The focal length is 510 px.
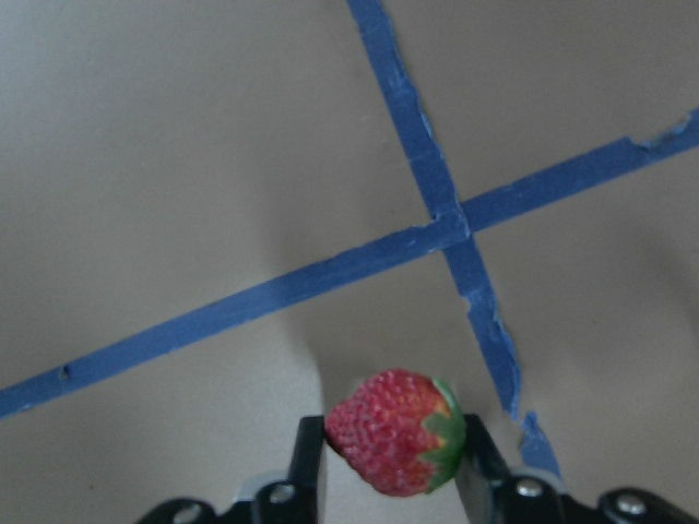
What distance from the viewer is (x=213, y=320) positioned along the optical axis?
0.16 m

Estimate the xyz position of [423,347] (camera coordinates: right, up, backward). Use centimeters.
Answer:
(2.2, -2.6, -15.8)

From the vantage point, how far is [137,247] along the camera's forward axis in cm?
16.3

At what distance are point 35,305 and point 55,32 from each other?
88 millimetres

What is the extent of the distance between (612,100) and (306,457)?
0.13 metres

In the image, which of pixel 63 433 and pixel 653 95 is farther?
pixel 63 433

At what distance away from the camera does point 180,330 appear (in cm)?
16.6

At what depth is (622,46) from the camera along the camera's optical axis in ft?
0.45

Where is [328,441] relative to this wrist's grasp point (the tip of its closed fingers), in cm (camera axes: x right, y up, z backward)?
(-1.9, 0.6, 1.3)

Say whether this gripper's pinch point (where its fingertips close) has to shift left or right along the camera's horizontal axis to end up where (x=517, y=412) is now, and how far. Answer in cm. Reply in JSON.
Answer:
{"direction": "right", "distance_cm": 4.0}

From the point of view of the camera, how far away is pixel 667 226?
144 mm

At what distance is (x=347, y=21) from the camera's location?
143 mm

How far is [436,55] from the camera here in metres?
0.14

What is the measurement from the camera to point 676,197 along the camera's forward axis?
0.466 feet

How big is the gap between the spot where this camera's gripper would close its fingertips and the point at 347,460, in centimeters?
2.3

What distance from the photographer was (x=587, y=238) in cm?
14.7

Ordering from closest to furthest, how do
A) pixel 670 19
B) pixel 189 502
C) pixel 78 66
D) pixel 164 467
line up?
pixel 189 502, pixel 670 19, pixel 78 66, pixel 164 467

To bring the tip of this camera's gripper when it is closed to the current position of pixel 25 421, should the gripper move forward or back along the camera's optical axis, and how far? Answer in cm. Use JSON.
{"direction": "forward", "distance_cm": 1.9}

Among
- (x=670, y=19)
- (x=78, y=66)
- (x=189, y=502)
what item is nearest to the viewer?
(x=189, y=502)

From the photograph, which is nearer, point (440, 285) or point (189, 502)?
point (189, 502)

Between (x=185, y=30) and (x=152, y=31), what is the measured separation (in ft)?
0.03

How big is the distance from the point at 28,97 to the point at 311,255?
10.2cm

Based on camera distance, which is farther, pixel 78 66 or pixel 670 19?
pixel 78 66

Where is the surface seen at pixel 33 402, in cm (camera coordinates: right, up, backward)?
(-11.1, -4.9, -17.7)

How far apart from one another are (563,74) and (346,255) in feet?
0.26

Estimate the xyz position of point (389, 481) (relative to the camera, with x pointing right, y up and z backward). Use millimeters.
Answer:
(10, -58, -135)
